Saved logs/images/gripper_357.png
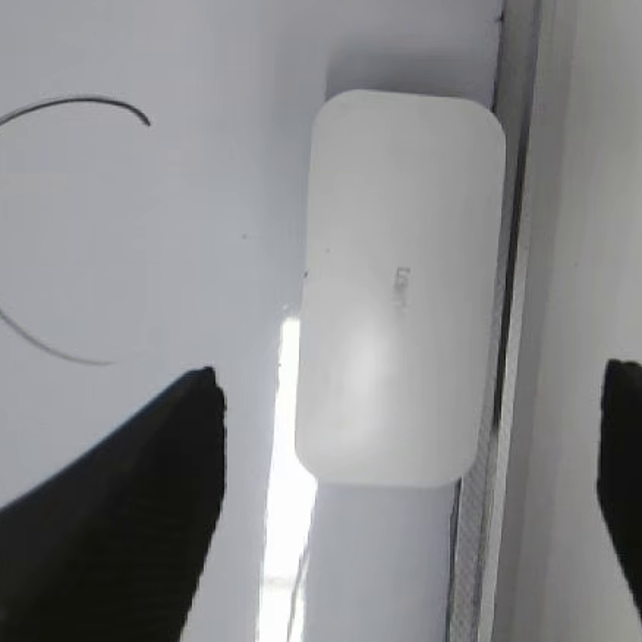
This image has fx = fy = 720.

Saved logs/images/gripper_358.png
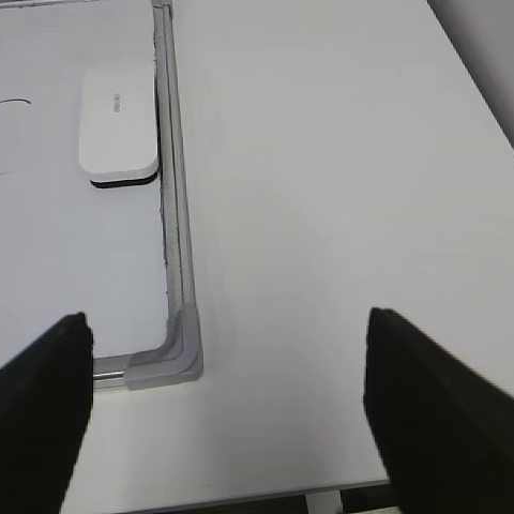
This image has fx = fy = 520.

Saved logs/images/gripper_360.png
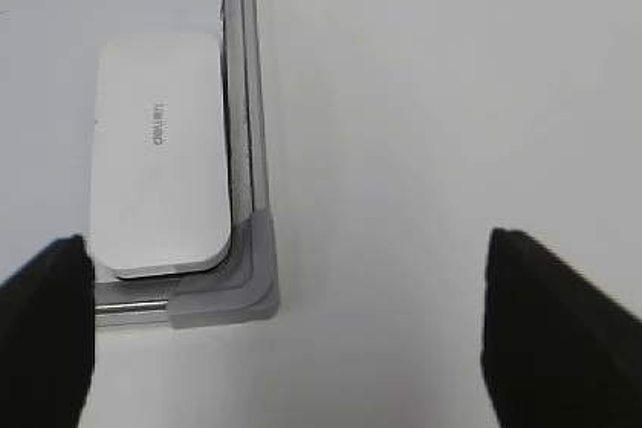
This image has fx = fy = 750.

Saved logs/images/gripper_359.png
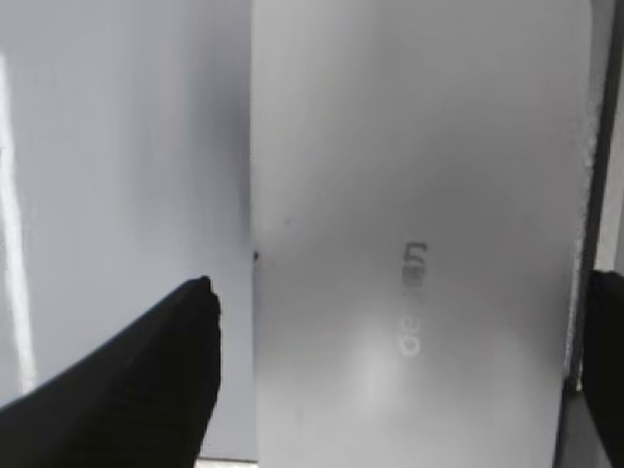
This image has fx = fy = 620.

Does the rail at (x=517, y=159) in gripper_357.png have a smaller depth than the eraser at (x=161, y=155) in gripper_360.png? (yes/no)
yes
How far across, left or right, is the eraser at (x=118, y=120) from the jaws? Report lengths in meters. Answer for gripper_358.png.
0.082 to the left
